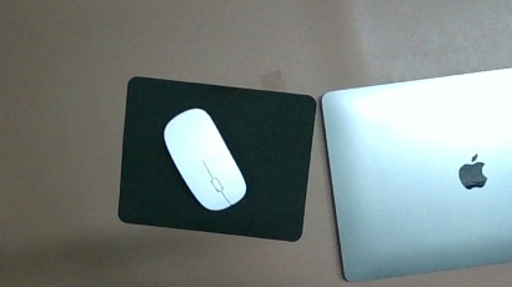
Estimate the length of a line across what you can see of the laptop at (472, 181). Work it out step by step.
Real size ≈ 20.8 cm
Edge pixels: (459, 75), (483, 264)
Size in the image = √((483 - 459)² + (264 - 75)²) = 191 px
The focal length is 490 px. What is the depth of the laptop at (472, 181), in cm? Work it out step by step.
Distance from the camera = focal length · real size / size in the image = 490 · 20.8 / 191 = 53.4 cm
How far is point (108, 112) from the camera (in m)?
0.53
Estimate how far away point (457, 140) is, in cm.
52.2
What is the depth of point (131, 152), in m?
0.53
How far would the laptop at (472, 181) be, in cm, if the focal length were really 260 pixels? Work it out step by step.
Distance from the camera = focal length · real size / size in the image = 260 · 20.8 / 191 = 28.3 cm
